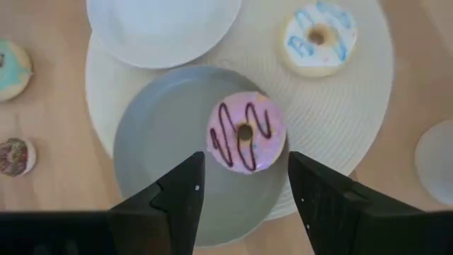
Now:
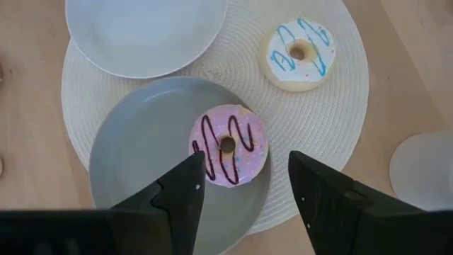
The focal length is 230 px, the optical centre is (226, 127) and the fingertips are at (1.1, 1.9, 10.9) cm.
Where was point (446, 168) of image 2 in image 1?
out of view
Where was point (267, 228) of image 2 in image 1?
[287, 213]
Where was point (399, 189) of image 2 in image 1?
[427, 179]
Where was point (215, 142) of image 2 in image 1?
[232, 129]
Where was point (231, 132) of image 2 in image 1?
[248, 120]
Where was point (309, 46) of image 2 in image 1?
[329, 29]
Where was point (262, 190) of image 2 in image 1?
[280, 177]
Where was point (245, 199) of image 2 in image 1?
[262, 186]
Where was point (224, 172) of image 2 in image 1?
[242, 159]
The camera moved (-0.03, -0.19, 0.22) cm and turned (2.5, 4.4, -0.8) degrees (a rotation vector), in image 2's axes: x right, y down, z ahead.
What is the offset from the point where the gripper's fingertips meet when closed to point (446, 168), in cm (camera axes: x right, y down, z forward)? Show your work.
Match in image 1: out of view, so can't triangulate
Depth ≈ 18.1 cm
Right of the camera ≈ 17.6 cm
Down from the camera ≈ 3.3 cm
Offset = (right, down, depth) - fingertips = (17.6, 3.3, 18.1) - (1.1, 1.9, 10.9) = (16.5, 1.4, 7.2) cm
Between the fingers? no
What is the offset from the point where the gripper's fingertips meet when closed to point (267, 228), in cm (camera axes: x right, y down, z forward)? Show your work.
Match in image 1: (287, 213)
Lens distortion: small
Without the rotation = (287, 213) rotated by (-2.5, -4.4, 0.8) degrees = (268, 224)
Shift in y = 224 - 228 = -4 px, too small to triangulate
Depth ≈ 24.3 cm
Right of the camera = (x - centre x) × depth / focal length = (267 - 226) × 24.3 / 230 = 4.3 cm
Down from the camera = (y - centre y) × depth / focal length = (228 - 127) × 24.3 / 230 = 10.7 cm
Offset = (right, down, depth) - fingertips = (4.3, 10.7, 24.3) - (1.1, 1.9, 10.9) = (3.2, 8.8, 13.4) cm
Between the fingers? no
